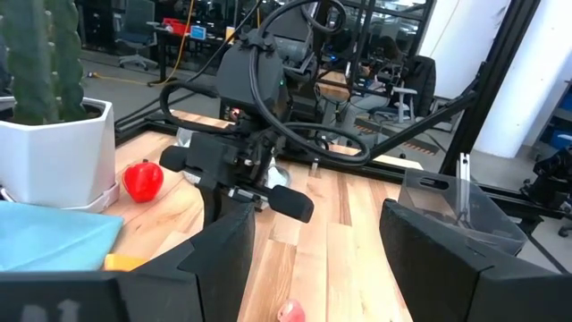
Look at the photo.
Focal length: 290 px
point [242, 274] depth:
8.9 cm
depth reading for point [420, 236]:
7.7 cm
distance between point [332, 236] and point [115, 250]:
30.0 cm
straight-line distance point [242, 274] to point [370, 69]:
269.1 cm
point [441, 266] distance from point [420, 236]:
1.0 cm
